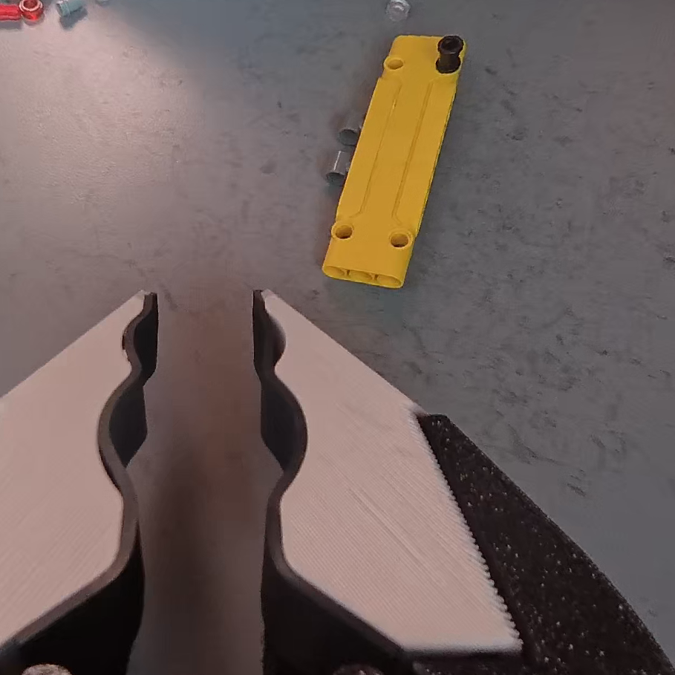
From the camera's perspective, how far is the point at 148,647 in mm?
135

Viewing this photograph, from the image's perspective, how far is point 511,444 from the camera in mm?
176

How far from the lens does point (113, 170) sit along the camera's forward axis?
183 mm

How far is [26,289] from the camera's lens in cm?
16.2

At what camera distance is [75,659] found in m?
0.06

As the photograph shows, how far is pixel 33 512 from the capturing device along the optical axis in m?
0.07

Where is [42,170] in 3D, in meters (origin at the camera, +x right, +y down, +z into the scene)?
(-0.095, -0.053, 0.178)

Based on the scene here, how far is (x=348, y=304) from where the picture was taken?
0.18 m

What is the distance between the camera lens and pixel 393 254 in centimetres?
17.8

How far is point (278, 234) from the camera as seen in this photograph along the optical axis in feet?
0.61
